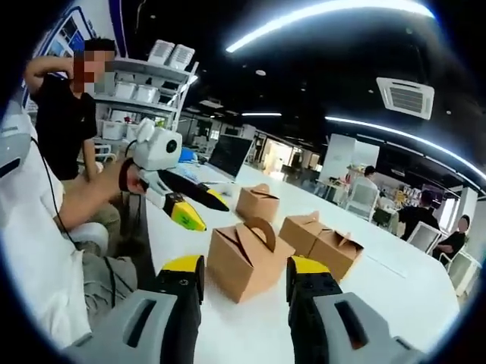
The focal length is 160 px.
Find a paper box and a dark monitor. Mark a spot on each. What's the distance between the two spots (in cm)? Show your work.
Paper box: pixel (247, 257), depth ≈ 18.5 cm
Dark monitor: pixel (230, 152), depth ≈ 92.3 cm
Gap across the image ≈ 29.0 cm
Depth gap = 92.3 − 18.5 = 73.8 cm
Total distance = √(gap across the image² + depth gap²) = √(29.0² + 73.8²) = 79.3 cm
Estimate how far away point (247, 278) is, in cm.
17.3
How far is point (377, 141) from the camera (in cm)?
361.0
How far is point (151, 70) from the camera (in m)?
1.554
